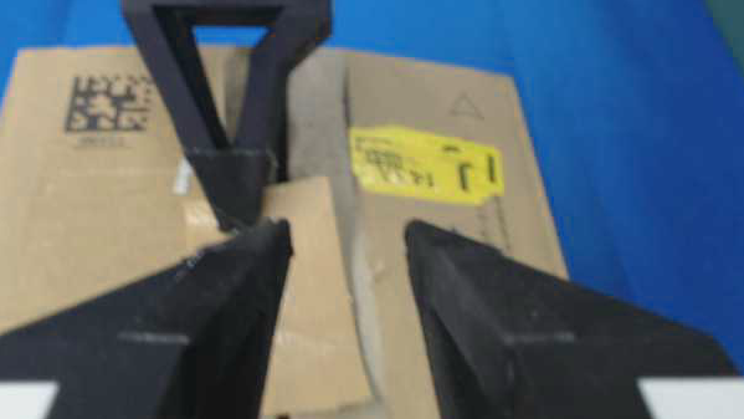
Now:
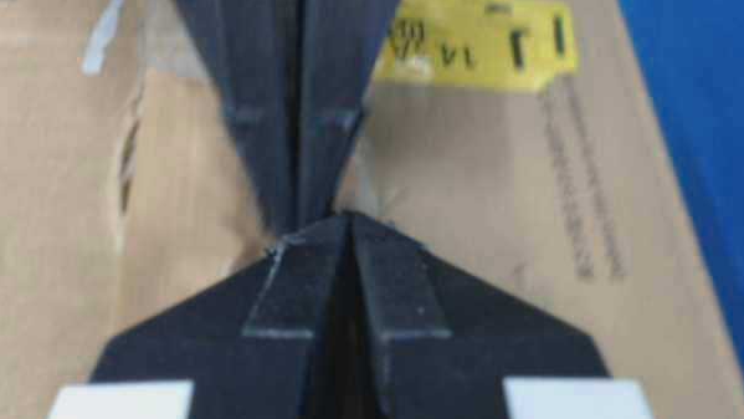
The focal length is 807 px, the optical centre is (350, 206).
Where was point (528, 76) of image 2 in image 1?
[471, 195]
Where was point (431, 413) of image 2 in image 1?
on the gripper
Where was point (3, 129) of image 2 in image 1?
[125, 231]
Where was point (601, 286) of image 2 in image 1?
hidden
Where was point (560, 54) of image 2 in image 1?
[492, 181]
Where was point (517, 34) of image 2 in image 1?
[463, 166]
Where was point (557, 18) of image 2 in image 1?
[490, 157]
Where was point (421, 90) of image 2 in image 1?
[399, 203]
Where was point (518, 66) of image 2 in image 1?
[464, 188]
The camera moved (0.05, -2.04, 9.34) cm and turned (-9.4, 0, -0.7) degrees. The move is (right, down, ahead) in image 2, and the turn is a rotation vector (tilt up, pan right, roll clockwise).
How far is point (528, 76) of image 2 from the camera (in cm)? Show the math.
Same point in image 1: (471, 195)
Lens distortion: small
Corrected for the turn = (471, 195) rotated by (9.4, 0, 0.7) degrees = (474, 63)
Parallax in x = 474 - 528 = -54 px
Pixels from centre = 474 - 350 = 124 px
Depth = (focal length * move right - pixels from centre * move ahead) / parallax = (807 * 0.05 - 124 * 9.34) / (-54) = (40.35 - 1158.16) / (-54) = -1117.81 / (-54) = 20.7 cm
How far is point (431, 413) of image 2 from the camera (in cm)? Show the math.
Same point in image 1: it moves with the camera, so can't triangulate
Depth ~ 8.4 cm
